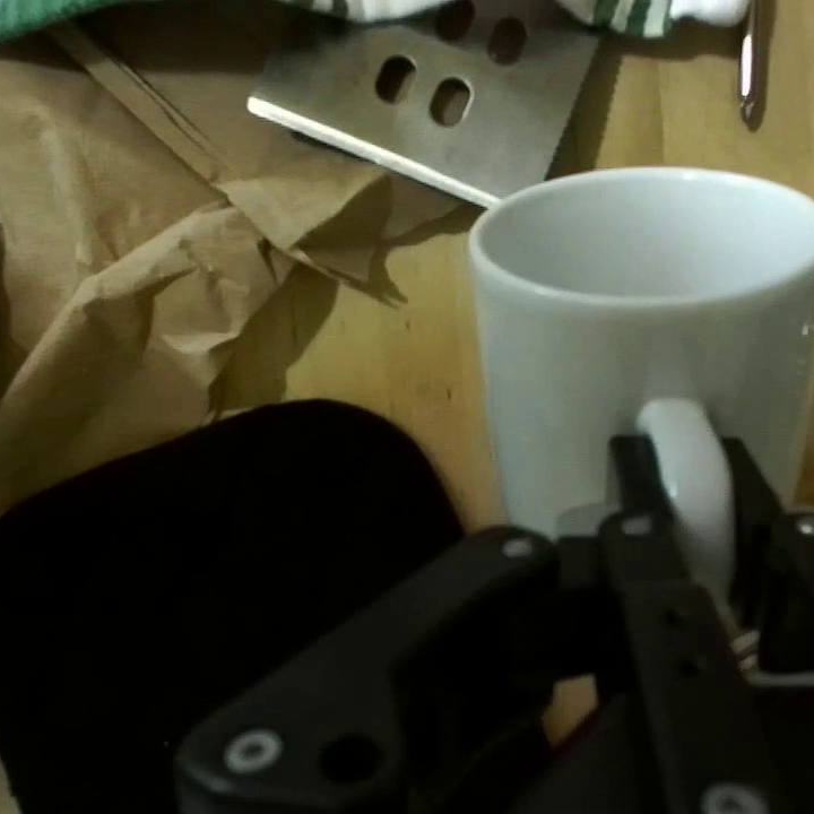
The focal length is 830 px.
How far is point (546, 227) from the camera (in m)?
0.198
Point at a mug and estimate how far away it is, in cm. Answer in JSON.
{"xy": [585, 373], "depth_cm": 16.3}
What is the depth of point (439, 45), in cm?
24.1
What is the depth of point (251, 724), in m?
0.087
